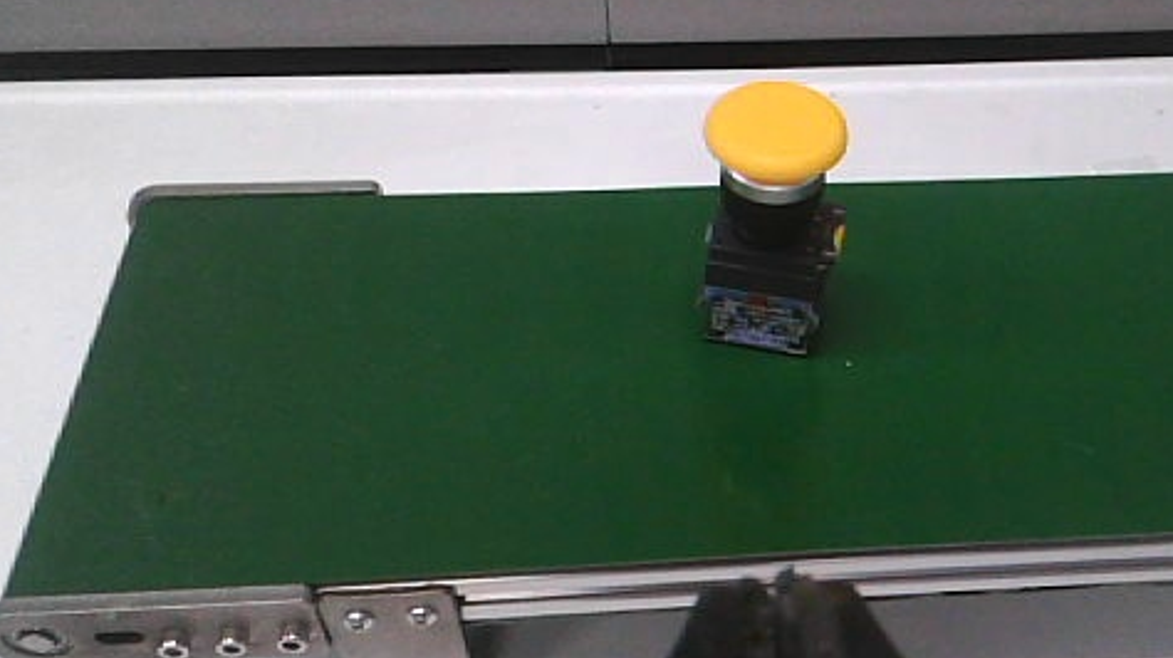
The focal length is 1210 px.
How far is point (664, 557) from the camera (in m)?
0.323
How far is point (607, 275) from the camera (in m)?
0.392
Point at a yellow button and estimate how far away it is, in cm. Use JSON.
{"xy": [775, 132], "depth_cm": 32.0}
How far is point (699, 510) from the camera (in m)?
0.333
